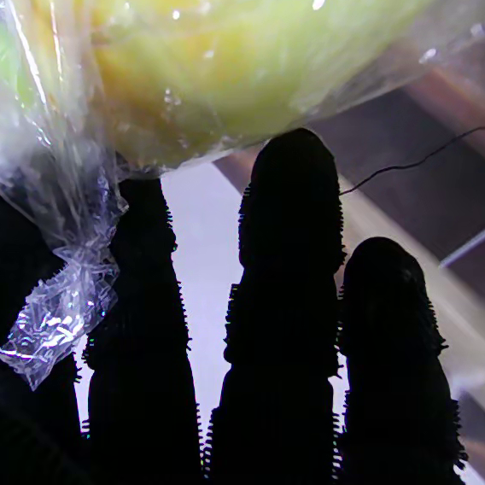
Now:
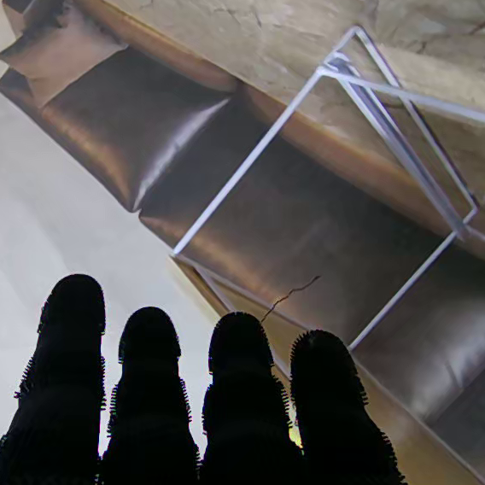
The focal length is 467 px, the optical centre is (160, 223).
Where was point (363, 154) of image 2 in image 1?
[451, 84]
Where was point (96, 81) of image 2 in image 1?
out of view
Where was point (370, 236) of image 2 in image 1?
[441, 177]
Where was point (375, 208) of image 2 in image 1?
[453, 148]
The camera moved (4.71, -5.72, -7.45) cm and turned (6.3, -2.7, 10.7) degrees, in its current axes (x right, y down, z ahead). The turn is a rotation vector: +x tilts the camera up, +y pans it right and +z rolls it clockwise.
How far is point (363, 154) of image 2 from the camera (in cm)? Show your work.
In image 1: (451, 84)
Lens distortion: small
Without the rotation = (451, 84) rotated by (-6.3, 2.7, -10.7) degrees = (446, 82)
Parallax in x = 446 - 363 = 83 px
Pixels from centre = 446 - 160 = 286 px
Depth = (focal length · move right - pixels from centre · move ahead) / parallax = (467 · 4.71 - 286 · (-7.45)) / 83 = (2199.57 - (-2130.7)) / 83 = 4330.27 / 83 = 52.2 cm
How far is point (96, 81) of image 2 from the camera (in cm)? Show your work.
In image 1: out of view, so can't triangulate
Depth by eye ≈ 72.0 cm
